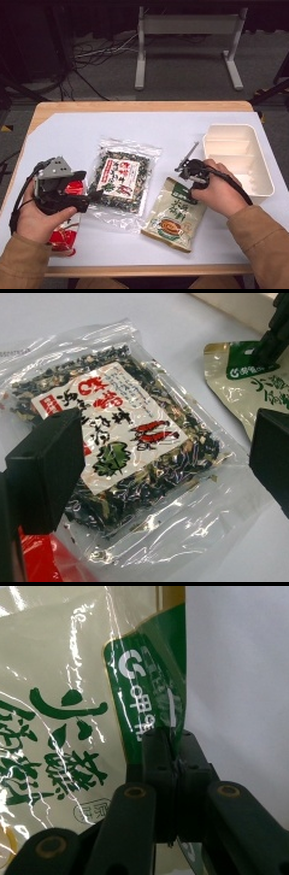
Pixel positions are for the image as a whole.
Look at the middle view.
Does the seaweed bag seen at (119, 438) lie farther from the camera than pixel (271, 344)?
No
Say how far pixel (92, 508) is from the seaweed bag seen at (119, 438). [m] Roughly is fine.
0.06
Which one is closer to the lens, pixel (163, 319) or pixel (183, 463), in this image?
pixel (183, 463)
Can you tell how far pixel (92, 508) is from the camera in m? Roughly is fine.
0.19
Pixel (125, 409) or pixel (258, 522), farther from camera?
pixel (125, 409)
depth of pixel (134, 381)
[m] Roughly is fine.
0.27
